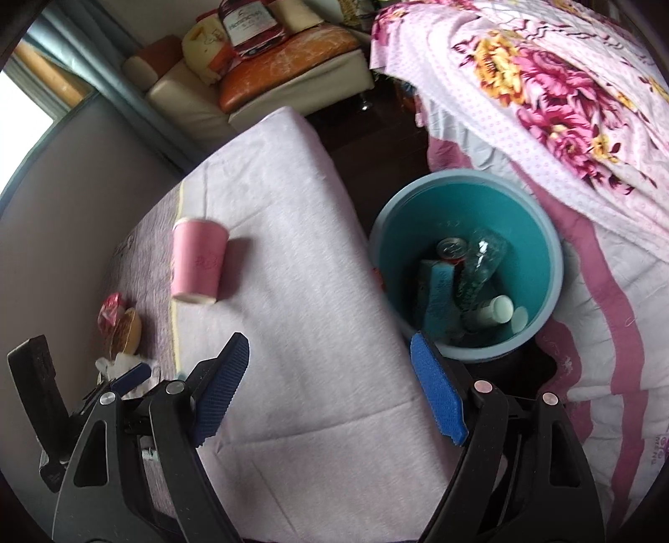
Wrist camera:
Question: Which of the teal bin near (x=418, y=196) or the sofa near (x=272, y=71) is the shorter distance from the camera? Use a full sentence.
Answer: Of the sofa near (x=272, y=71) and the teal bin near (x=418, y=196), the one nearer the lens is the teal bin.

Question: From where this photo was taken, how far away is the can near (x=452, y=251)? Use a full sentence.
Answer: The can near (x=452, y=251) has a depth from the camera of 15.1 inches.

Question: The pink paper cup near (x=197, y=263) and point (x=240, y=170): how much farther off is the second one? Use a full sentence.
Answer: The depth of point (x=240, y=170) exceeds that of the pink paper cup near (x=197, y=263) by 4.8 inches.

